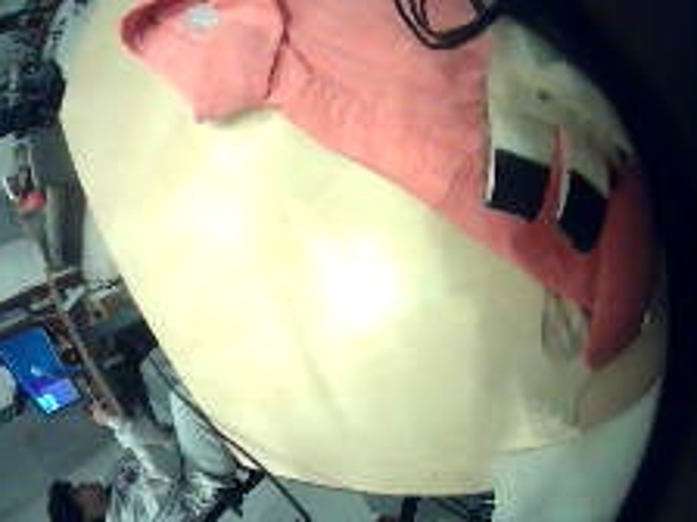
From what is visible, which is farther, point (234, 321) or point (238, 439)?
point (238, 439)

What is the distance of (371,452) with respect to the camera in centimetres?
15.7

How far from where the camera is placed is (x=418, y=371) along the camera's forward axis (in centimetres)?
13.3

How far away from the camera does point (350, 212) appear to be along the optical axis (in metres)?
0.125

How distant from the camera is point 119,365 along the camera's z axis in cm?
100.0

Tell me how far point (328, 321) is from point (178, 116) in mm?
189

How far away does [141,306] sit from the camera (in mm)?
222

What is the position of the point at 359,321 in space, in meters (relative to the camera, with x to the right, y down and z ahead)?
(0.007, 0.035, 0.137)

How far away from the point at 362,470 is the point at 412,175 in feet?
0.745

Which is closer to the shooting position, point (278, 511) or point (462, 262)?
point (462, 262)

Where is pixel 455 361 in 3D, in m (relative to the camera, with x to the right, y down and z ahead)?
(0.064, 0.052, 0.126)

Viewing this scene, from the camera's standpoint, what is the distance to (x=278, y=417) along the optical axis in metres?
0.183

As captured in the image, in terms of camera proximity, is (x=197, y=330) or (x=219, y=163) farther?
(x=197, y=330)

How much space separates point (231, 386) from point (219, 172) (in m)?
0.206

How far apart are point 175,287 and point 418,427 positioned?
24.4cm

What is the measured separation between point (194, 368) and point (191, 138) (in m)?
0.247

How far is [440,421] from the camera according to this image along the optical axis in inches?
5.28

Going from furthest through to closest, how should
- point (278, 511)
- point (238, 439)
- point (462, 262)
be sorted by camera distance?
1. point (278, 511)
2. point (238, 439)
3. point (462, 262)

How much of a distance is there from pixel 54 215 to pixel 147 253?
3310 millimetres

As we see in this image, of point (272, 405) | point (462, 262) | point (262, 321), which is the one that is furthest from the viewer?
point (272, 405)

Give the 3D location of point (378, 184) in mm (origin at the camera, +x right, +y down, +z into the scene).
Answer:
(15, -37, 118)

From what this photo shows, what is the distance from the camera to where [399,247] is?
4.82 inches

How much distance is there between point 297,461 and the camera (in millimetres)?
192
